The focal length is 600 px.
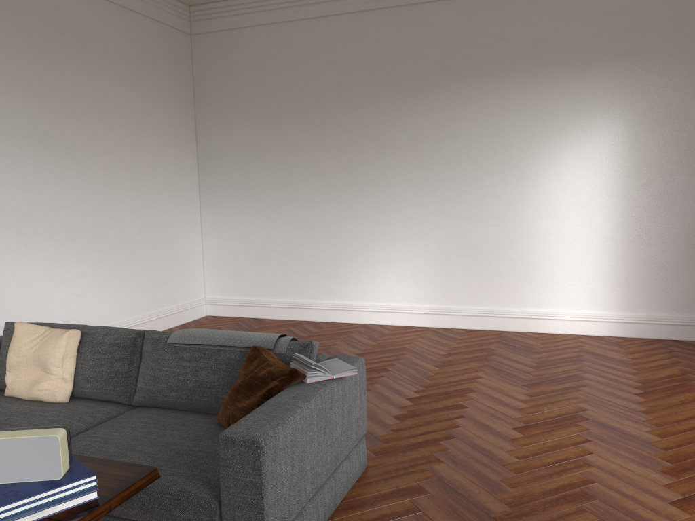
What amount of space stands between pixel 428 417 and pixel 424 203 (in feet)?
10.8

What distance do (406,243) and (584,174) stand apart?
6.78ft

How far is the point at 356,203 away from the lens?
7.22 metres

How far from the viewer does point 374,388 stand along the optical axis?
486cm

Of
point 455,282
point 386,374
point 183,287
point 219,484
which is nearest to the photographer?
point 219,484

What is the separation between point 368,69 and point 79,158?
10.8 feet

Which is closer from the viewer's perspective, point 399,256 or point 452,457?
point 452,457

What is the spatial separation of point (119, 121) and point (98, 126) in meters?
0.32

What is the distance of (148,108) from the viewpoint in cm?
697

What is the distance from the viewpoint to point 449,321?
6.99 meters

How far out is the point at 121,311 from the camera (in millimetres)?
6606

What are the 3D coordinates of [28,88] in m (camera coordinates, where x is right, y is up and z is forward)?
(-2.88, 1.67, 5.42)

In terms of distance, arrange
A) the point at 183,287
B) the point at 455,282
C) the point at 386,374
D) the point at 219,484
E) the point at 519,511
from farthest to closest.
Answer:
the point at 183,287 → the point at 455,282 → the point at 386,374 → the point at 519,511 → the point at 219,484

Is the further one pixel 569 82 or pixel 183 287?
pixel 183 287

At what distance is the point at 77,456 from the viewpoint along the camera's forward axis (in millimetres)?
1886

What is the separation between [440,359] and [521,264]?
1.69m

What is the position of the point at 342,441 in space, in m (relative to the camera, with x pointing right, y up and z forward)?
(-0.03, -0.86, 3.07)

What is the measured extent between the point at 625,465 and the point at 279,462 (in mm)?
2112

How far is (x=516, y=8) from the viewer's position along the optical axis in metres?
6.34

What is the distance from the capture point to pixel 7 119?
5223 mm

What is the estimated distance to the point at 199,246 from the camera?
7973 millimetres

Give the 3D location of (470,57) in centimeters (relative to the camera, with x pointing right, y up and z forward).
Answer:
(134, 236, 656)

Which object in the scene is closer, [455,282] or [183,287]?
[455,282]
